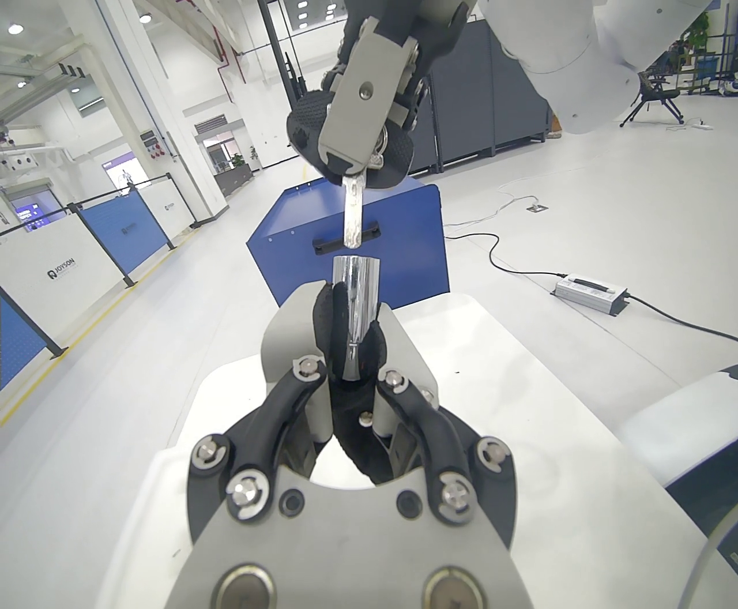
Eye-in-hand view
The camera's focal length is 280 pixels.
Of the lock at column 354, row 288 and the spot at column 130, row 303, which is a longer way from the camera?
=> The spot at column 130, row 303
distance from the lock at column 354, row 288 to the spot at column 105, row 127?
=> About 7.12 m
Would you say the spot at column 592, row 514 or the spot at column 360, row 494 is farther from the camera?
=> The spot at column 592, row 514
